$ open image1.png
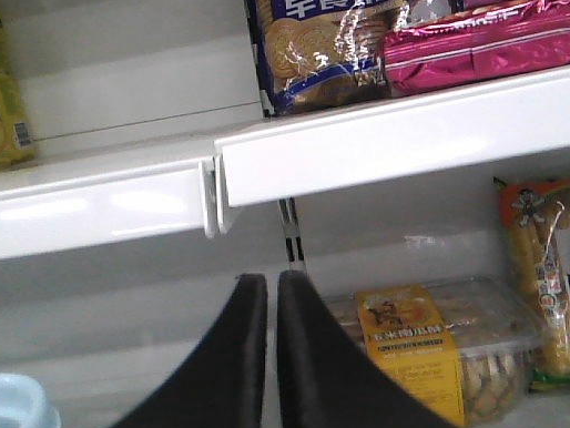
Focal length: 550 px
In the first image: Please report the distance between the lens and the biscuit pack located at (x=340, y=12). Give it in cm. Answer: 47.6
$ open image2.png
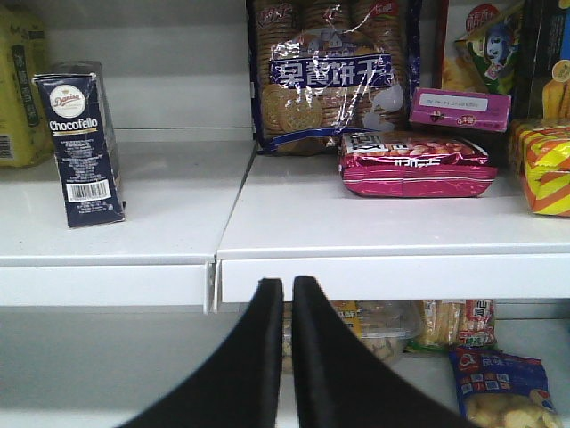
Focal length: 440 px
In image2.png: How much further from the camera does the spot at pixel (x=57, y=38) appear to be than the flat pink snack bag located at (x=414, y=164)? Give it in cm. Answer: 22.5
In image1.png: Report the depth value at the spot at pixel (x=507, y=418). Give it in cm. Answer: 51.2
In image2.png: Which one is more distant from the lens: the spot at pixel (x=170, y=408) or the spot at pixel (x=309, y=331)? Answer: spot at pixel (x=309, y=331)
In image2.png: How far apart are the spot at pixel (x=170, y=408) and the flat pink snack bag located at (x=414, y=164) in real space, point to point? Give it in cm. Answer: 33.0
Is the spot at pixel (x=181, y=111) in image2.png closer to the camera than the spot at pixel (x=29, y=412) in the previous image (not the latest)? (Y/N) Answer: N
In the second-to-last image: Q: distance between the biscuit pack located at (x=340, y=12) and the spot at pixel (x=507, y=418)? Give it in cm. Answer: 39.1
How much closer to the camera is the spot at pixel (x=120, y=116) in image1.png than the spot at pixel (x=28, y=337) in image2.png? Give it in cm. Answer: 10.5
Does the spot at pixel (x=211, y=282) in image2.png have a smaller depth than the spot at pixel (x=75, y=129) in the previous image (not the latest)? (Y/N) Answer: Y
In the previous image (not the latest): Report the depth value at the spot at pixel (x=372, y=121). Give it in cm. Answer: 23.9
